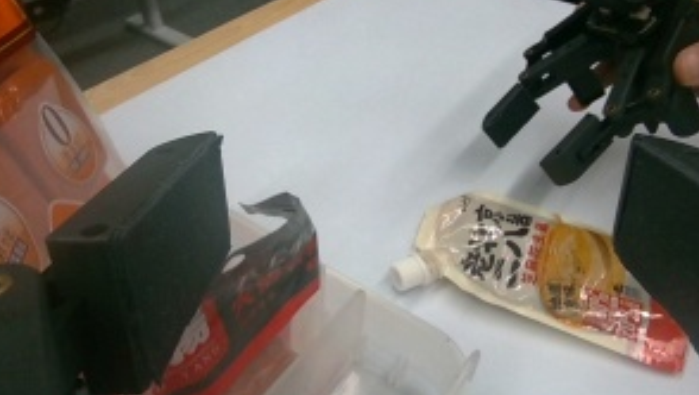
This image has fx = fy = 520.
The distance from the smaller red packet at 243,305 to the spot at 357,255 is 0.16 m.
The smaller red packet at 243,305 sits 0.17 m from the camera.
The spot at 500,193 sits 0.36 m from the camera.
